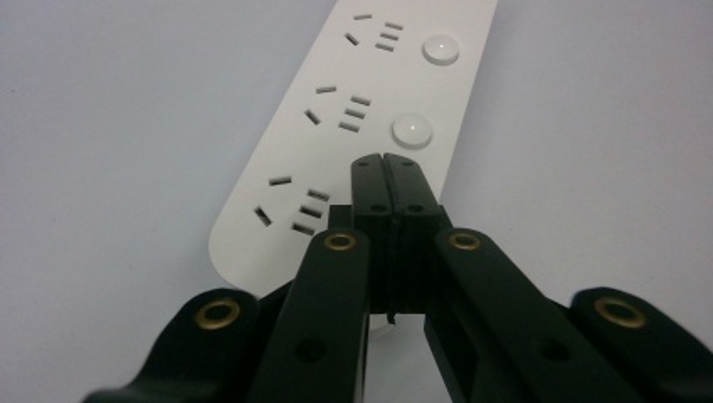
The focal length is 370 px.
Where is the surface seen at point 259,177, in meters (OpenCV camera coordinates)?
(-0.035, -0.009, 0.132)

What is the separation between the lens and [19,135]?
173mm

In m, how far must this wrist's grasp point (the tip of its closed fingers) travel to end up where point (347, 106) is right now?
0.05

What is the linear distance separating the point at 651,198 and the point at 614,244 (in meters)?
0.03

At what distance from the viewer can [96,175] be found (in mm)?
164

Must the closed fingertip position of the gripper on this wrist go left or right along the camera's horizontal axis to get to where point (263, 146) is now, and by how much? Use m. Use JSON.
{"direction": "left", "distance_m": 0.040}

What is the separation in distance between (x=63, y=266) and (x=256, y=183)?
9.1 centimetres

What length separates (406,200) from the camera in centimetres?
8.8

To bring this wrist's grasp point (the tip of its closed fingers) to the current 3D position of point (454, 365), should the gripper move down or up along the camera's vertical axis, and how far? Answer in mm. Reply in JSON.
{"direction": "down", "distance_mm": 36}

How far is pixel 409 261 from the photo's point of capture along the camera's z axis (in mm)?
85

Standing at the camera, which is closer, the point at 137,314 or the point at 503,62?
the point at 137,314

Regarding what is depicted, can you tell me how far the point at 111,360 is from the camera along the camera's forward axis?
5.23 inches

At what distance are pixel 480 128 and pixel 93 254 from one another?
0.18 metres

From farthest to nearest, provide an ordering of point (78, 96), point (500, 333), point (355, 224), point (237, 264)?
point (78, 96) > point (237, 264) > point (355, 224) > point (500, 333)

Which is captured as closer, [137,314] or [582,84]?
[137,314]

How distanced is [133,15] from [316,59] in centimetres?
13.0

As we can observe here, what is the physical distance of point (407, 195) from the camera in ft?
0.30

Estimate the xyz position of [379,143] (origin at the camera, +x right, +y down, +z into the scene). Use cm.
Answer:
(0.8, -2.2, 13.8)

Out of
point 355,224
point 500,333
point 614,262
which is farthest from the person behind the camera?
point 614,262

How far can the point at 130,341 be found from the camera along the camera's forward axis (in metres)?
0.14

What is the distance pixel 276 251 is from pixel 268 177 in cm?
2.8

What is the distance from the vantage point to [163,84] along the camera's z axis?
7.29 inches

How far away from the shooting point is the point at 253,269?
0.389 ft

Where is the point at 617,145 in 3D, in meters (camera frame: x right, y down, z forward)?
(0.124, -0.027, 0.172)

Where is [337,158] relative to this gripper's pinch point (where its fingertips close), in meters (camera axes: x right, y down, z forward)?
(-0.012, -0.011, 0.027)

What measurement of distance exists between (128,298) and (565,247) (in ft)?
0.58
